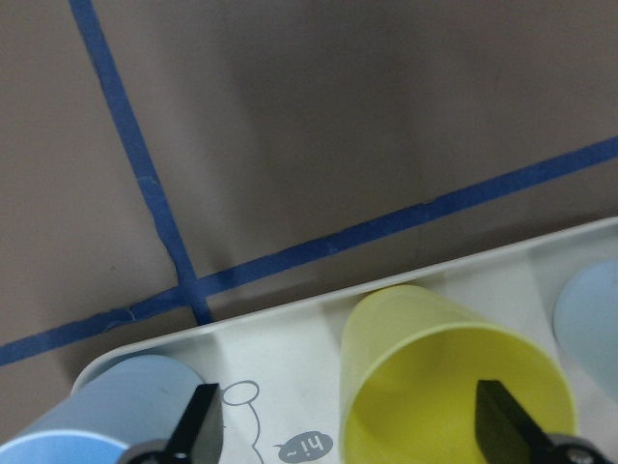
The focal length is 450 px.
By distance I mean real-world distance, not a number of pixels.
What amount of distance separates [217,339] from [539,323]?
0.158 m

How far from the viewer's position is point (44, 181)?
0.206 metres

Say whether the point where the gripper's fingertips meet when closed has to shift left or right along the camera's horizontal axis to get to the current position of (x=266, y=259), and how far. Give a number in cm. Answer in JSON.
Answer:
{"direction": "left", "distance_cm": 3.5}

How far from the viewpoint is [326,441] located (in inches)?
8.97

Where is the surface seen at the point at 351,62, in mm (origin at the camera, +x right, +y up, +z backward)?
(18, 78, -205)

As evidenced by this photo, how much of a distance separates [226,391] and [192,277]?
0.193 ft

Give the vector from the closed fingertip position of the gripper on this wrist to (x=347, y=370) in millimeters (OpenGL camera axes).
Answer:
(2, 3, -17)

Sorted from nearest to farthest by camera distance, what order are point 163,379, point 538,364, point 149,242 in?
point 538,364 < point 163,379 < point 149,242

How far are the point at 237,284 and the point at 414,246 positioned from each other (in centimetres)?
8.8

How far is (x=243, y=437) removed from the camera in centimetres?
22.5

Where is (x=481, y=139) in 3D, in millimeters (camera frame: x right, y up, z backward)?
(81, 45, -213)

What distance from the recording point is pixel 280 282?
0.218m

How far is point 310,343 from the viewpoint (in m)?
0.220

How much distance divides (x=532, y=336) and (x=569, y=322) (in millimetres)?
23

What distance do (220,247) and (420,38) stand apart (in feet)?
0.441

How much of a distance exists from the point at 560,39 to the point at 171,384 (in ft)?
0.768

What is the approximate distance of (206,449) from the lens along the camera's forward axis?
0.416ft

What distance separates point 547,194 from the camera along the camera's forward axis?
21.8cm

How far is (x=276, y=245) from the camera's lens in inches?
8.48

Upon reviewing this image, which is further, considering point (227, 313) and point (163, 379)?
point (227, 313)

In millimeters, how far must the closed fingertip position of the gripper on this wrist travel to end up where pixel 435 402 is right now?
65

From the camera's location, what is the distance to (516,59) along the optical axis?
0.208 m

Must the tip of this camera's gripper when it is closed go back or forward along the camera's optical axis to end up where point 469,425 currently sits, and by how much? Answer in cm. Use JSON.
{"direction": "forward", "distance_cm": 2.5}

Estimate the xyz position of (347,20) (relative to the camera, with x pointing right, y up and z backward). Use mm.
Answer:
(16, 96, -202)

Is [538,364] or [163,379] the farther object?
[163,379]

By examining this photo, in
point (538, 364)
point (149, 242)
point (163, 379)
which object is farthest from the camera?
point (149, 242)
